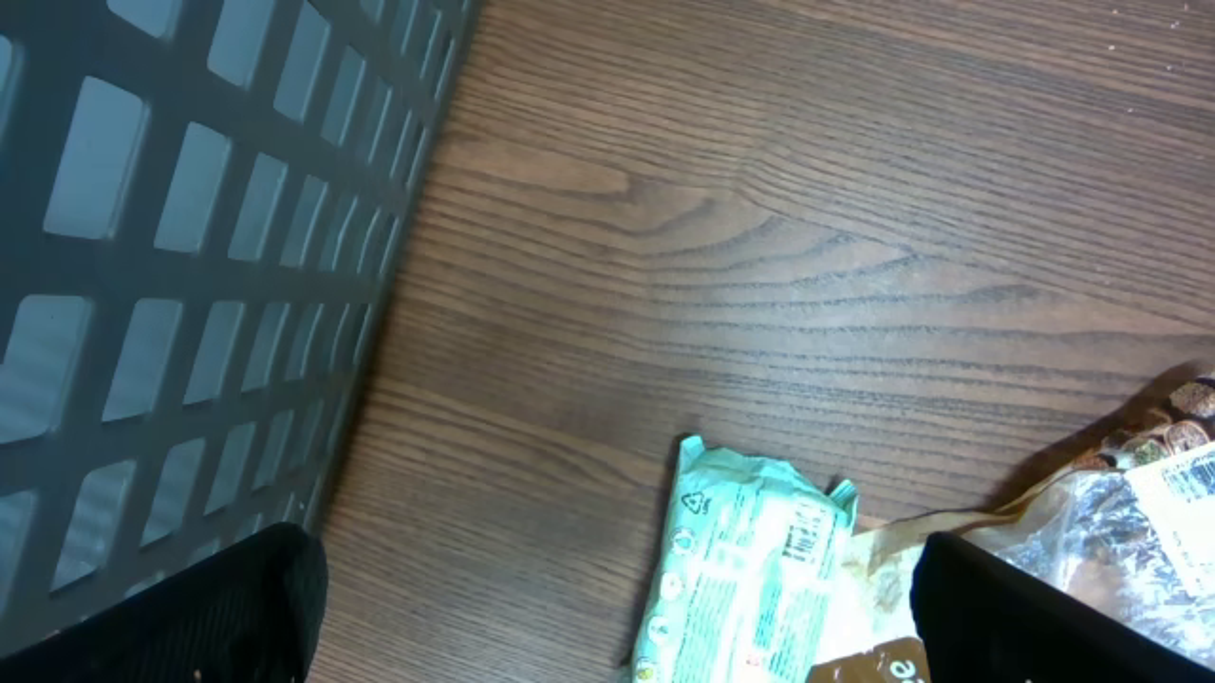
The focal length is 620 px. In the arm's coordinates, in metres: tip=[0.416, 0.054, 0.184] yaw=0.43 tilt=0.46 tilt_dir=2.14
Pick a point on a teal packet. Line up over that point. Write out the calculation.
Teal packet: at (756, 534)
Going straight down, the gripper lands at: (633, 417)
Gap right in the image: about 0.052 m
Gap up in the image: about -0.045 m
Image right, in the arm's axes = (cos(yaw), sin(yaw)) = (cos(0.43), sin(0.43)) = (0.909, 0.417)
Image up, in the arm's axes = (-sin(yaw), cos(yaw)) = (-0.417, 0.909)
Move = gap right * image right + gap up * image up = 0.052 * (0.909, 0.417) + (-0.045) * (-0.417, 0.909) = (0.066, -0.019) m
Goal = tip + move = (0.416, 0.054) + (0.066, -0.019) = (0.482, 0.035) m
Length of the move = sqrt(0.066^2 + (-0.019)^2) = 0.069 m
Lined up already (within 0.02 m)? 0.069 >= 0.02, so no
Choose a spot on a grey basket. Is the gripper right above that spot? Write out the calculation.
Grey basket: at (221, 124)
Going straight down, the gripper lands at: (633, 417)
Gap right in the image: about -0.086 m
Gap up in the image: about 0.079 m
Image right, in the arm's axes = (cos(yaw), sin(yaw)) = (cos(0.43), sin(0.43)) = (0.909, 0.417)
Image up, in the arm's axes = (-sin(yaw), cos(yaw)) = (-0.417, 0.909)
Move = gap right * image right + gap up * image up = -0.086 * (0.909, 0.417) + 0.079 * (-0.417, 0.909) = (-0.111, 0.036) m
Goal = tip + move = (0.416, 0.054) + (-0.111, 0.036) = (0.305, 0.090) m
Length of the move = sqrt((-0.111)^2 + 0.036^2) = 0.117 m
Lined up (within 0.02 m)? 0.117 >= 0.02, so no
